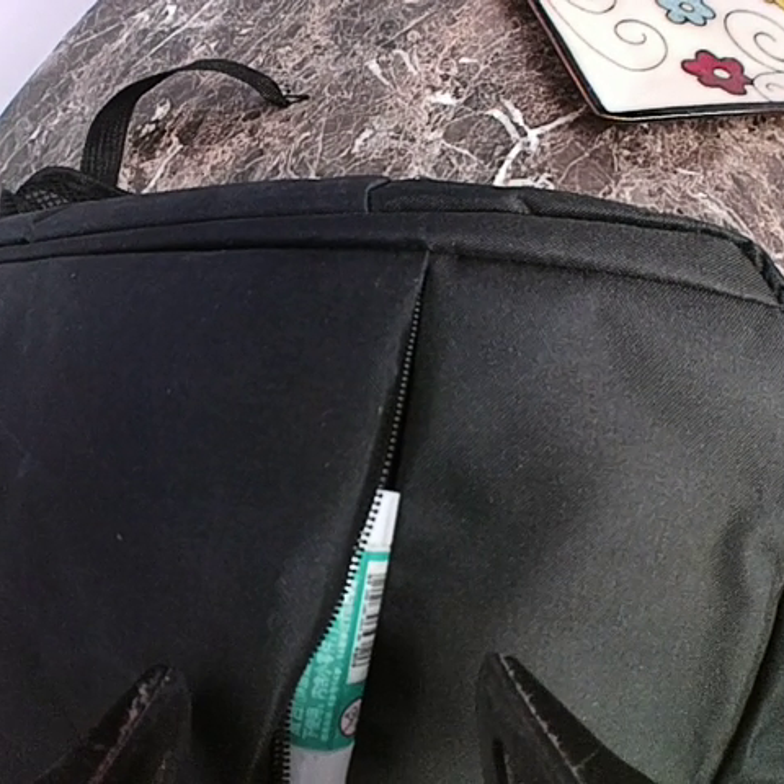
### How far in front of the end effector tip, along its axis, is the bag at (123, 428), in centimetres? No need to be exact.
5 cm

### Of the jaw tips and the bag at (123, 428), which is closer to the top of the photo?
the bag at (123, 428)

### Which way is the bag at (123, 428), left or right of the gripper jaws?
left

